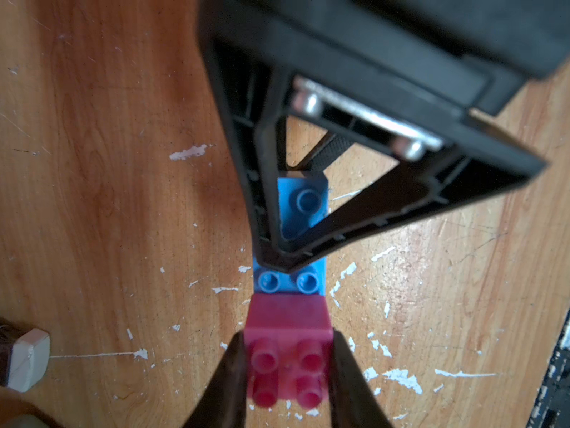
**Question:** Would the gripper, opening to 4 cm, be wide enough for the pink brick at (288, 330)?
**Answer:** Yes.

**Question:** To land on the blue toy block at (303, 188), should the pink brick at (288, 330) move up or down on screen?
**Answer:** Up.

